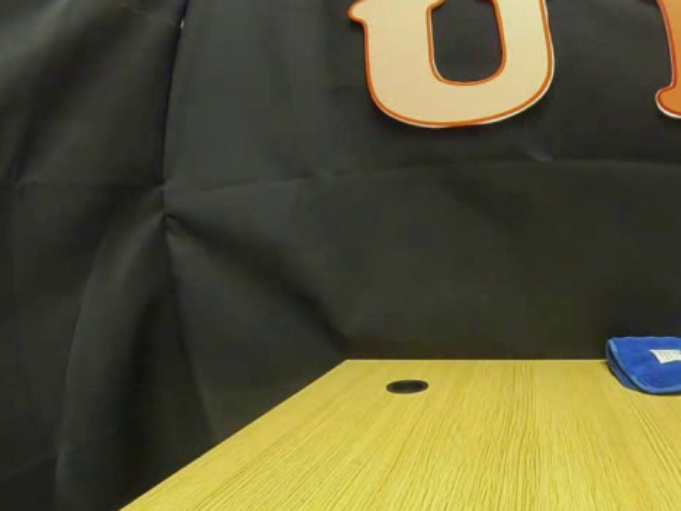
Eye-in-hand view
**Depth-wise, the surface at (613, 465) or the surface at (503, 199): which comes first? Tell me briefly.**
That's the surface at (613, 465).

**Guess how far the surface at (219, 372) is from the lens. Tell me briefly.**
Roughly 31.0 inches from the viewpoint.

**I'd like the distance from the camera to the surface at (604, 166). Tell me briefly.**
23.2 inches, roughly.

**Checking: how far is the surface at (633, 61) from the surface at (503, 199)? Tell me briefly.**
13.1 inches

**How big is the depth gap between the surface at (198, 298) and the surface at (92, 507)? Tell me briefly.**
The surface at (198, 298) sits 10.5 inches further back.

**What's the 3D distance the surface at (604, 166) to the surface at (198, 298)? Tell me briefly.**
I get 26.9 inches.

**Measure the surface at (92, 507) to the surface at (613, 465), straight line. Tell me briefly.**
roughly 26.3 inches

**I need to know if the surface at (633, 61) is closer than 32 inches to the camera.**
yes

